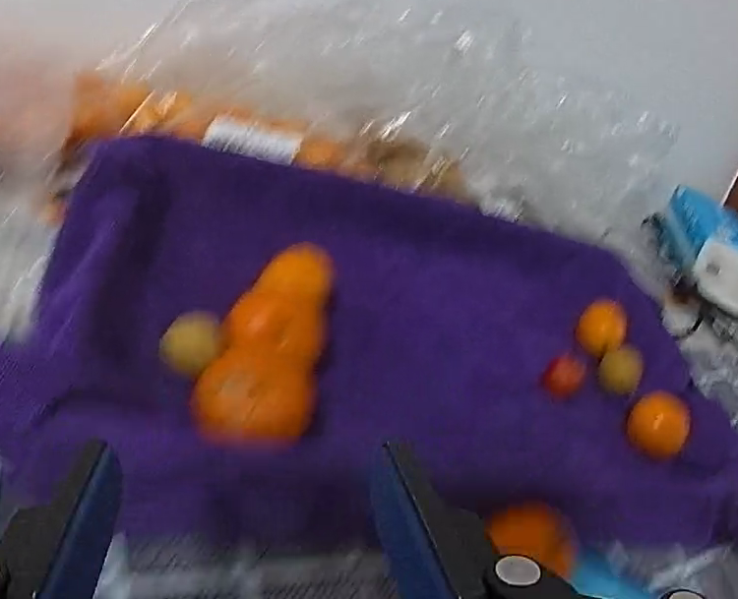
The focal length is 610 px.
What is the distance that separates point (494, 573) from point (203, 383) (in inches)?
5.86

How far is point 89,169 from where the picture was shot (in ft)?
0.819

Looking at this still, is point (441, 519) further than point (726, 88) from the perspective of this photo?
No

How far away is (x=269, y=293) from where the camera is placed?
0.787ft

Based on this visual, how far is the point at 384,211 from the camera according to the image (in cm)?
36.1

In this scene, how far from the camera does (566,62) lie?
50.9cm

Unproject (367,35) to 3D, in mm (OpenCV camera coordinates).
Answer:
(5, -189, 408)

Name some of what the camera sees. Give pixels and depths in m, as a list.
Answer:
- greenish fruit [191,344]: 0.224 m
- purple cloth [414,286]: 0.345 m

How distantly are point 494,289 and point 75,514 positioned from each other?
1.052 feet

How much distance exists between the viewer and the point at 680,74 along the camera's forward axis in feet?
1.810

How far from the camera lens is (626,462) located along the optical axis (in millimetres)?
293

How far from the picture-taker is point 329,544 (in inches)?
7.92

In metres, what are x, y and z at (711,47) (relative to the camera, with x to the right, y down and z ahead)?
(0.386, -0.263, 0.540)

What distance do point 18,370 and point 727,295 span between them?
0.587 meters

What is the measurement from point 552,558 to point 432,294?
0.179 m

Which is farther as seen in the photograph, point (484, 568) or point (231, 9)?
point (231, 9)

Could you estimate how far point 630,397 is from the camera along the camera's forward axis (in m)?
0.335

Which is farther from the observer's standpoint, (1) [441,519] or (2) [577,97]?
(2) [577,97]
